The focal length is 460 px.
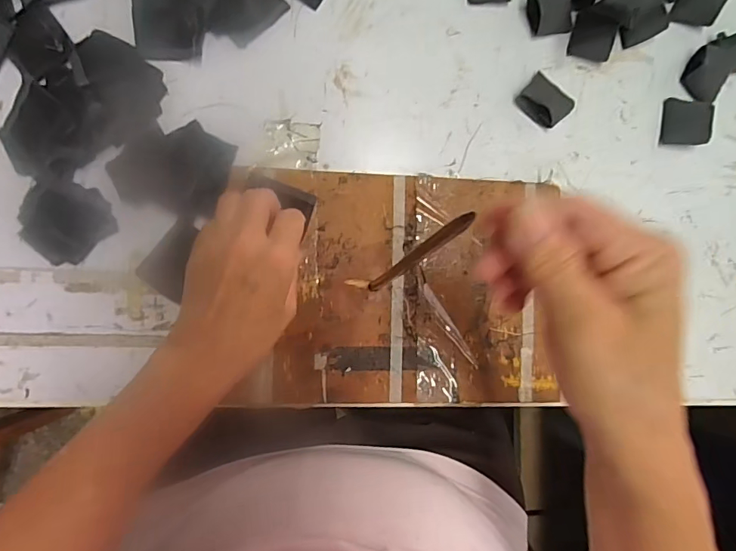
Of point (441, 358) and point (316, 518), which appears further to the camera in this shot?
point (441, 358)

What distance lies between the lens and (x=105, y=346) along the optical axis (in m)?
0.339

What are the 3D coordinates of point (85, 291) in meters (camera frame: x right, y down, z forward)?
(-0.210, 0.012, 0.339)

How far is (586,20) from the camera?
395 millimetres

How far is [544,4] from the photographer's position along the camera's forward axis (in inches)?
14.70

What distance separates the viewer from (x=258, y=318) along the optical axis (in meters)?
0.272

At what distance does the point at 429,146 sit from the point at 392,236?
86 mm

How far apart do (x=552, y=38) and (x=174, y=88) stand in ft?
1.057

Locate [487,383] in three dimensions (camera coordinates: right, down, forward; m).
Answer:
(0.093, 0.085, 0.359)

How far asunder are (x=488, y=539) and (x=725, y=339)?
0.268 m

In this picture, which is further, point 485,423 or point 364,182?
point 485,423

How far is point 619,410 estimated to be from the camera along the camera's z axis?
0.176 m

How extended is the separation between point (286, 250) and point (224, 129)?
0.140 metres

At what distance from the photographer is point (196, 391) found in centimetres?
25.8

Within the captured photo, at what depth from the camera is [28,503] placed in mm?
230

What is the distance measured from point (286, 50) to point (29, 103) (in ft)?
0.626

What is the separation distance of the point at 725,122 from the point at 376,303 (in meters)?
0.359

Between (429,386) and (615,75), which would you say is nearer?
(429,386)

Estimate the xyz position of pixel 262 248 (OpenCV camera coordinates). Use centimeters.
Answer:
(-6.4, -1.6, 27.5)

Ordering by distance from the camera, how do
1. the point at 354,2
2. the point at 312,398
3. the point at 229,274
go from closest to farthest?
the point at 229,274, the point at 312,398, the point at 354,2

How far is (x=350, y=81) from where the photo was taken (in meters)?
0.374

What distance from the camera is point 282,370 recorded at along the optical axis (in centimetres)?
34.0

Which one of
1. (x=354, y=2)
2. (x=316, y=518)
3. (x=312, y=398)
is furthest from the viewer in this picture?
(x=354, y=2)
